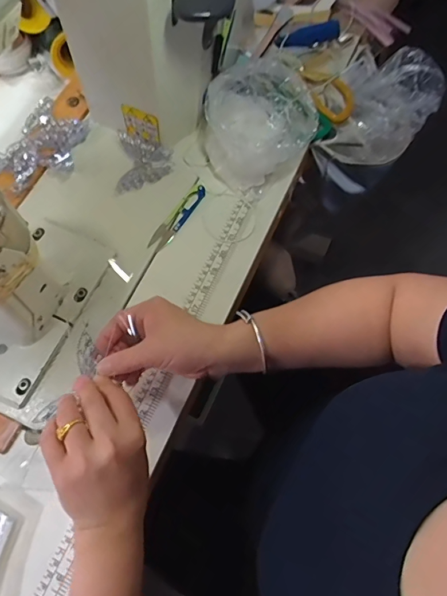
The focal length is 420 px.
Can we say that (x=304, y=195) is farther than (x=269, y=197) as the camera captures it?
Yes

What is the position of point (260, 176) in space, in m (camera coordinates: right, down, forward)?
(0.046, -0.153, 0.529)

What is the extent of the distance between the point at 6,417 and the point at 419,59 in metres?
0.64

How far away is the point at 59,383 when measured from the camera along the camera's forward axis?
448 millimetres

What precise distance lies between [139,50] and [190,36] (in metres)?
0.06

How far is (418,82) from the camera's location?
0.55 m

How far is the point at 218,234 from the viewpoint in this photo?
51.4 cm

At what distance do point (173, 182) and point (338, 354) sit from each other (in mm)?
389

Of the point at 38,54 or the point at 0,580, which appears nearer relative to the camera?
the point at 0,580

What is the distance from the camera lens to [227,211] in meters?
0.53

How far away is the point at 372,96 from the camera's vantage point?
59.4cm

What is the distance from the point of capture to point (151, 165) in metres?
0.54

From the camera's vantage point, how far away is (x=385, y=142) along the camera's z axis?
60.2cm

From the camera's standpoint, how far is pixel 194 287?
1.601 ft

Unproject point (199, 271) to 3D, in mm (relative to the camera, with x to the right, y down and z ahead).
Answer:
(-29, -31, 497)

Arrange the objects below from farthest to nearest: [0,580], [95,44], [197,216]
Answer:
[197,216] → [95,44] → [0,580]

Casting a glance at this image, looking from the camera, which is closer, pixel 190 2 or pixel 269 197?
pixel 190 2

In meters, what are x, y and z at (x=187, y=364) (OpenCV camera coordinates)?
(-0.032, 0.058, 0.365)

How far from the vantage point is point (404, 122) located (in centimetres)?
59.2

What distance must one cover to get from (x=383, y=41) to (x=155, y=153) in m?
0.41

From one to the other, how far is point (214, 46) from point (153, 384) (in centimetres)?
40.0

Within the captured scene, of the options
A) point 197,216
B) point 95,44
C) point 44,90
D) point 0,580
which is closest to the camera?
point 0,580

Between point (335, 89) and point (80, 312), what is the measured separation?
1.456 feet
